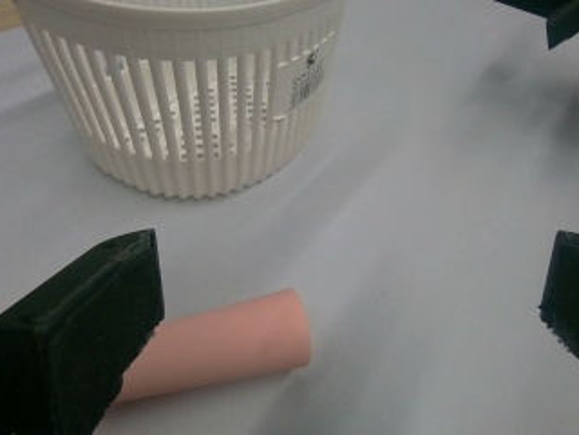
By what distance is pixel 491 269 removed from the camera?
20.6 cm

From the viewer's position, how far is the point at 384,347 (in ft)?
0.569

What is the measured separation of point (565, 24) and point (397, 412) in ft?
0.983

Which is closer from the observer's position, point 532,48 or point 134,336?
point 134,336

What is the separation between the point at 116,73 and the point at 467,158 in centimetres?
22.1

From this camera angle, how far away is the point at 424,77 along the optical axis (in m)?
0.331

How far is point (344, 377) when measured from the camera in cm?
16.3

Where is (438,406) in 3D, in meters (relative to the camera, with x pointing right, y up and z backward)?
(0.062, -0.079, -0.158)

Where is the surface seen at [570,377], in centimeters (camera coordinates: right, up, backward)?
(12.9, -7.4, -17.0)

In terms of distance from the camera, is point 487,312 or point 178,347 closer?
point 178,347

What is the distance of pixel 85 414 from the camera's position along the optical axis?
65 millimetres

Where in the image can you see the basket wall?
(178, 100)

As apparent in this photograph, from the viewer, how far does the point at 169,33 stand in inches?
5.44

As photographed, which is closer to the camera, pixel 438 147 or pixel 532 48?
pixel 438 147

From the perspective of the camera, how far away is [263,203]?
221 mm

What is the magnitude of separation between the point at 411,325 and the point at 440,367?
22mm

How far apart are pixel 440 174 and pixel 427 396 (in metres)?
0.143

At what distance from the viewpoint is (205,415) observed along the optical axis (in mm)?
150
